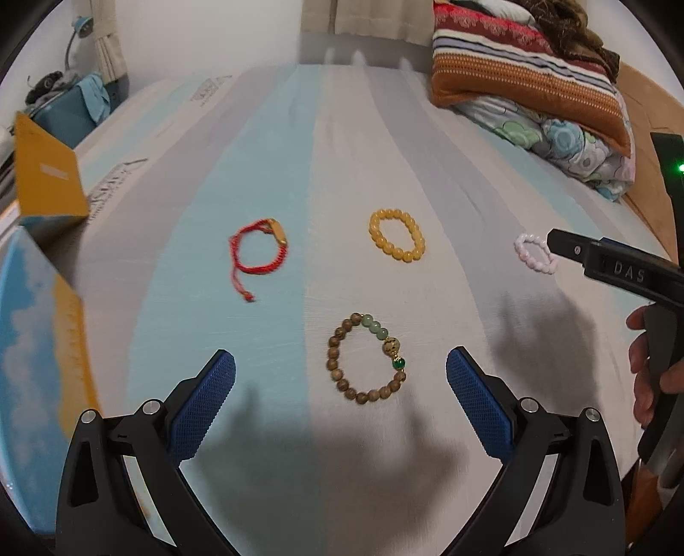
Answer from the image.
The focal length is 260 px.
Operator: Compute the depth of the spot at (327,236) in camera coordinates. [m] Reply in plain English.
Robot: The distance between the lens and the spot at (327,236) is 0.25 meters.
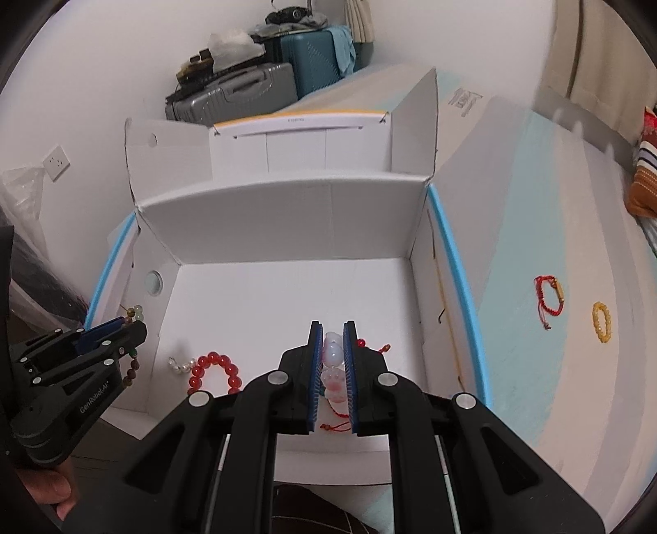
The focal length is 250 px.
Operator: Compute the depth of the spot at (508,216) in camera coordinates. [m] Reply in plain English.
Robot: The distance between the lens and the spot at (508,216) is 0.36 meters.
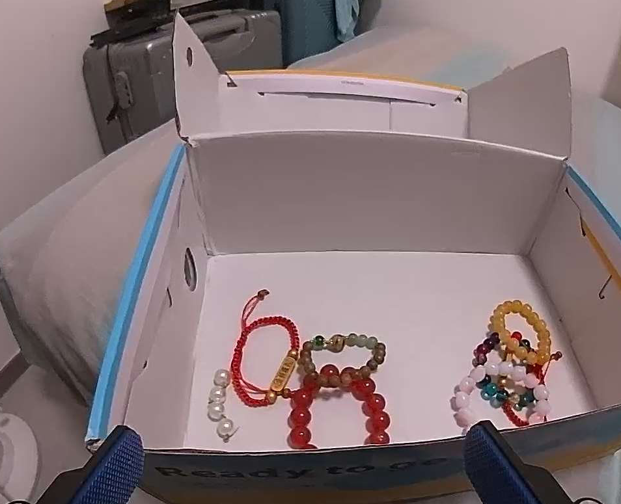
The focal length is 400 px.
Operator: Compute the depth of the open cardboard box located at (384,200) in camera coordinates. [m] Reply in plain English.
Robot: The distance between the lens and the open cardboard box located at (384,200) is 0.34 meters.
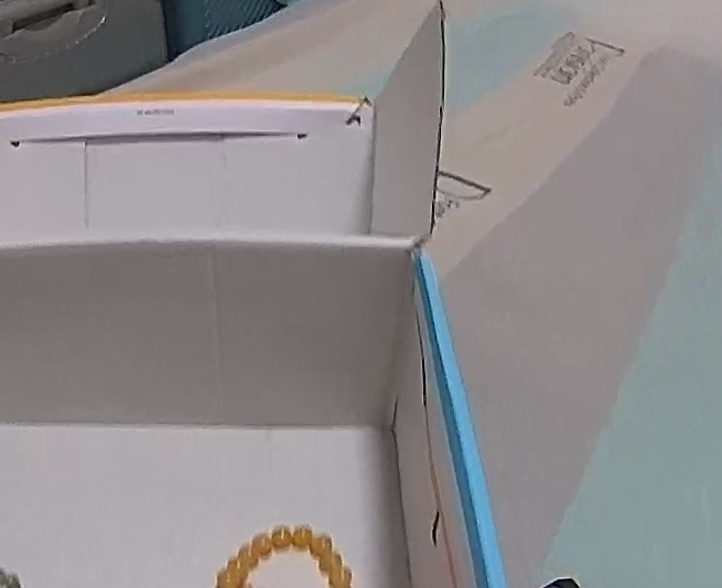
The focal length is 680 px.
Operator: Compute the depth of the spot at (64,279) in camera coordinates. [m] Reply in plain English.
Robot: The distance between the lens and the spot at (64,279) is 0.30 meters.
